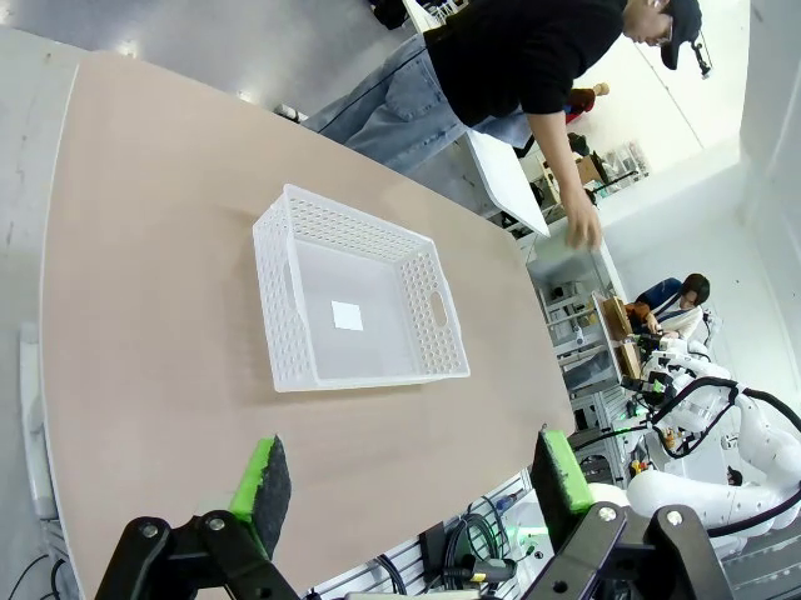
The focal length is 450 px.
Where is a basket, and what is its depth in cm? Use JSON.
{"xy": [282, 311], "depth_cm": 43.4}
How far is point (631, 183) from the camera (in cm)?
427.7
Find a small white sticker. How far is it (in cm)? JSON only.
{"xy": [348, 315], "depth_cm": 57.3}
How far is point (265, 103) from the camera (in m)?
1.972
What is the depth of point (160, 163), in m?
0.416
